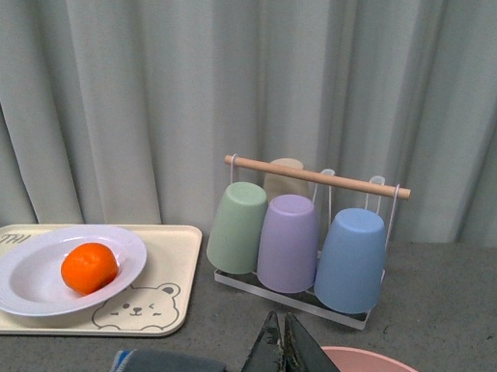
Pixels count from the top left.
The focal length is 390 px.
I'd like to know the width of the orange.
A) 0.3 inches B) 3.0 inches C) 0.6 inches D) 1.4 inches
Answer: B)
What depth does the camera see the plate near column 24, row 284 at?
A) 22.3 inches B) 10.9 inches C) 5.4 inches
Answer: A)
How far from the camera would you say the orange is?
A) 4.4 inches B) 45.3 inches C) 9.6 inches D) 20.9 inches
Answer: D)
